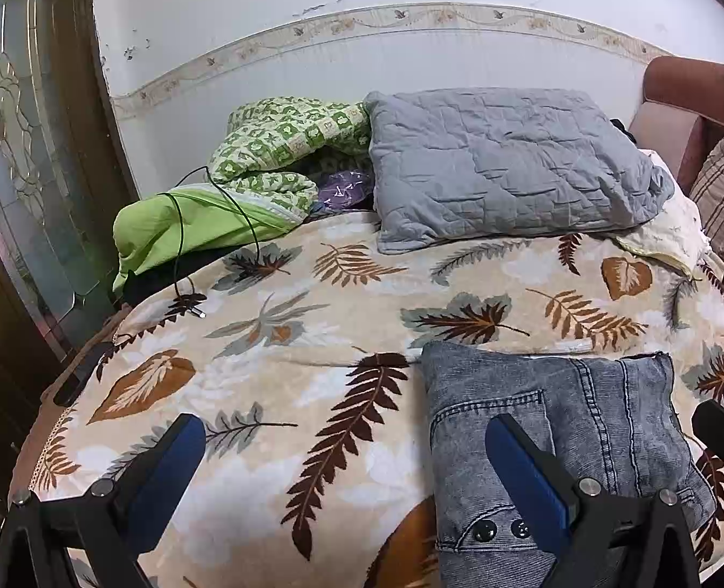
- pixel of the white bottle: no white bottle visible
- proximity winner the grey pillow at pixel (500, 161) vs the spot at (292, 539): the spot at (292, 539)
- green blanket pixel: (279, 149)
